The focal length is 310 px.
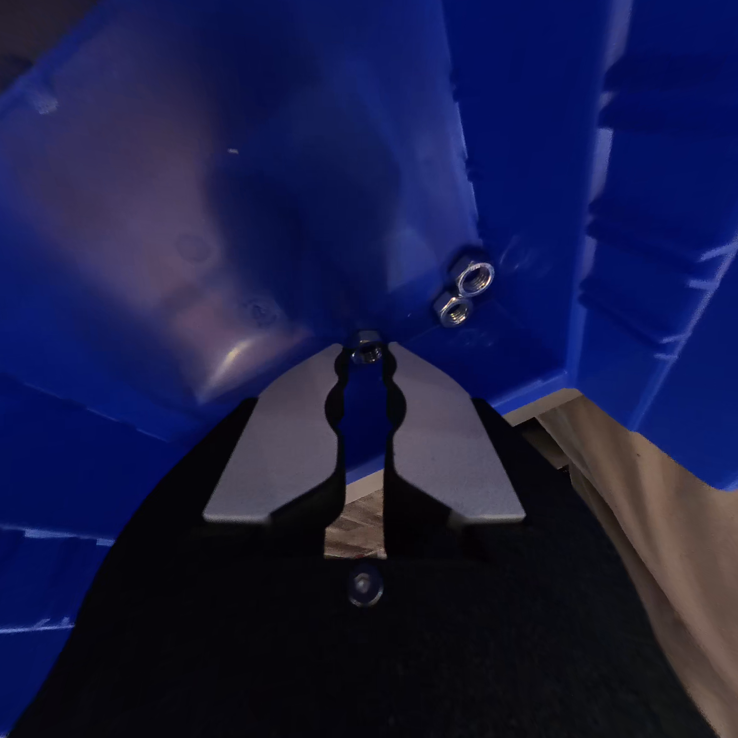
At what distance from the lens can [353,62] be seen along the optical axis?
7.9 cm

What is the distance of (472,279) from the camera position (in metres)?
0.14

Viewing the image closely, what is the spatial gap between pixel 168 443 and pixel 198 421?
23mm

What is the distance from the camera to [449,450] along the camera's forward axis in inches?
3.05

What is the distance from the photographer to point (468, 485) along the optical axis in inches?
2.71

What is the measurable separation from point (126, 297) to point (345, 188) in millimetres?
84

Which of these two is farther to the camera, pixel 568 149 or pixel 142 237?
pixel 142 237

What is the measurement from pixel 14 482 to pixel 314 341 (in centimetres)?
11.7

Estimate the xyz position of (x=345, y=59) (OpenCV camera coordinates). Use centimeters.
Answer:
(-0.6, -7.9, 7.9)

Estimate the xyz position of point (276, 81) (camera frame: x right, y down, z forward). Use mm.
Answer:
(-23, -73, 78)

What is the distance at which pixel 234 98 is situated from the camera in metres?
0.08

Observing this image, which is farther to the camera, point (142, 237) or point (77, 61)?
point (142, 237)

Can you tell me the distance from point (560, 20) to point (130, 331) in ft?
0.48

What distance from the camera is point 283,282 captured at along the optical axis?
118 millimetres

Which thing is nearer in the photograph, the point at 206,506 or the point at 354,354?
the point at 206,506

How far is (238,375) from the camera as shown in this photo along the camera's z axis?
14.6cm

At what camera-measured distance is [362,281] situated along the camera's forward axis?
126 millimetres

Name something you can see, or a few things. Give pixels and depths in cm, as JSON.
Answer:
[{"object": "single hex nut", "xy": [365, 351], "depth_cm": 14.5}]
